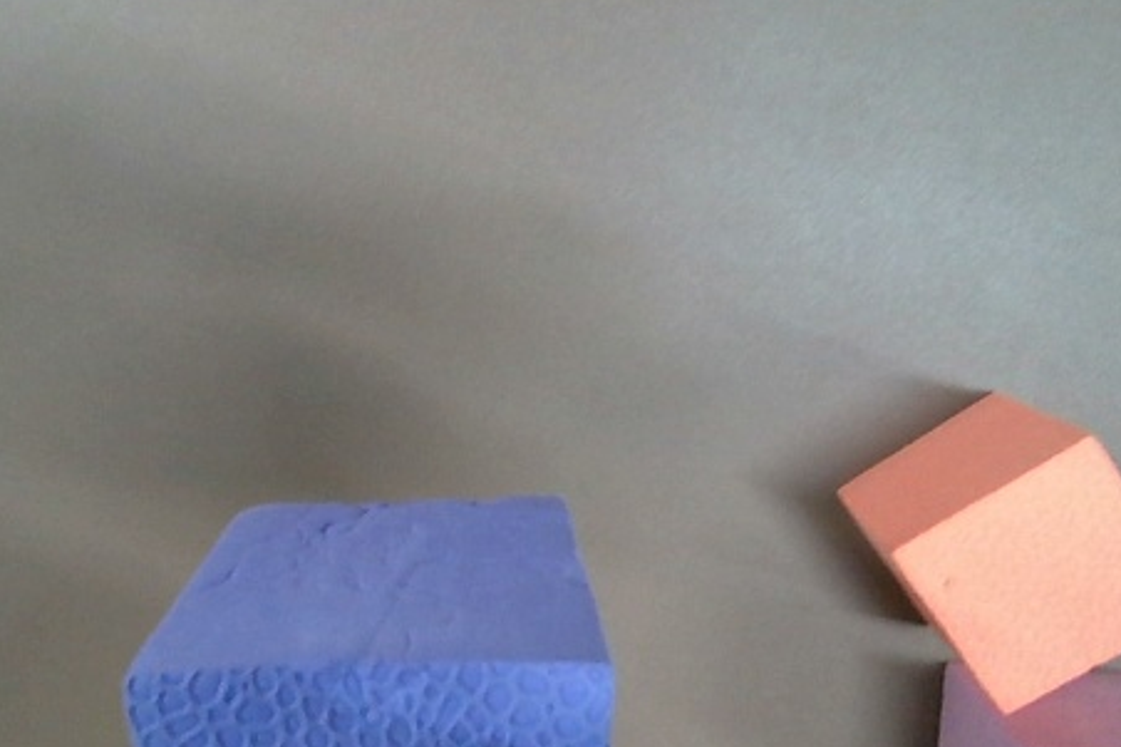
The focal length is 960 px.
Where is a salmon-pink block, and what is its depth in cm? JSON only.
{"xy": [1005, 517], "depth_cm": 25.3}
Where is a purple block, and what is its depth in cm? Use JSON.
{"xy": [370, 691], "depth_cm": 11.5}
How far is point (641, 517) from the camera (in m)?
0.329
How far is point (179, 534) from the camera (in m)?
0.353
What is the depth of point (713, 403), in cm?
31.8
